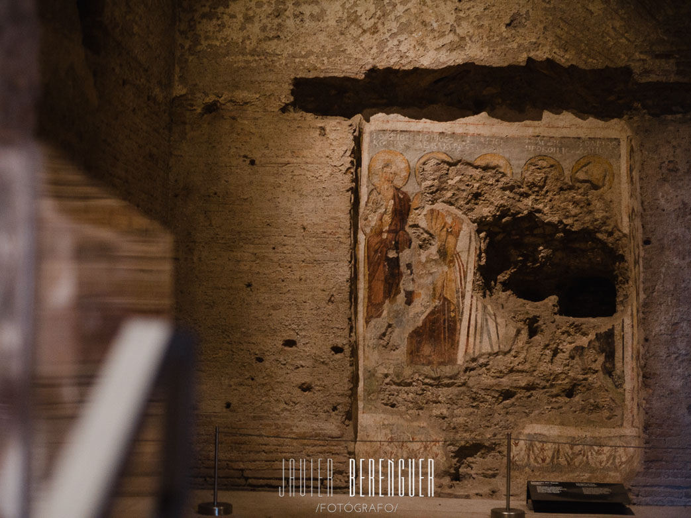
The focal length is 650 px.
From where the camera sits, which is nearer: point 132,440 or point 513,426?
point 132,440

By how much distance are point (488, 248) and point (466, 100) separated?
1.19 meters

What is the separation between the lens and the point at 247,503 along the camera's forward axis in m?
4.42

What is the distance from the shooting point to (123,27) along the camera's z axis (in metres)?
4.33

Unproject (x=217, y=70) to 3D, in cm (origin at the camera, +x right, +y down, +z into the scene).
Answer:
(-99, -147, 510)

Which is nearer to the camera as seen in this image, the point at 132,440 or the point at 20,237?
the point at 132,440

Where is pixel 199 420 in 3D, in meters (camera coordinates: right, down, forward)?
(-1.07, 1.19, 4.83)

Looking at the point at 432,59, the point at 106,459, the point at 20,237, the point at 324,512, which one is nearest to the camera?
the point at 106,459

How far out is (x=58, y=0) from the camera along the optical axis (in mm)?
3429

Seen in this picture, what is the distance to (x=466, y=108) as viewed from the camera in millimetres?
5156

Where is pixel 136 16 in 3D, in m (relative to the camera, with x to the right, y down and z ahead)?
(-1.44, -1.67, 4.51)

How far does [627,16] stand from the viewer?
4913 millimetres

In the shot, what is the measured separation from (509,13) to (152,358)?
4428 millimetres

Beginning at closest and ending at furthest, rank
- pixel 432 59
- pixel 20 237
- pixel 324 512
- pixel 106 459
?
pixel 106 459, pixel 20 237, pixel 324 512, pixel 432 59

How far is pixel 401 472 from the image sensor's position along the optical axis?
483 cm

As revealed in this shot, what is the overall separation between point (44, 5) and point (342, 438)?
10.9 feet

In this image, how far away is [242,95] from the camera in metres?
5.05

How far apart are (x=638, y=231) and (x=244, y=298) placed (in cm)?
299

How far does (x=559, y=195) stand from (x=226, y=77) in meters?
2.73

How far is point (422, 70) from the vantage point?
4963 mm

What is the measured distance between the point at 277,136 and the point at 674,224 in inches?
119

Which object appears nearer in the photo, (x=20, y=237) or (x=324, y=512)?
(x=20, y=237)

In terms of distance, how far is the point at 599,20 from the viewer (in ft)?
16.1
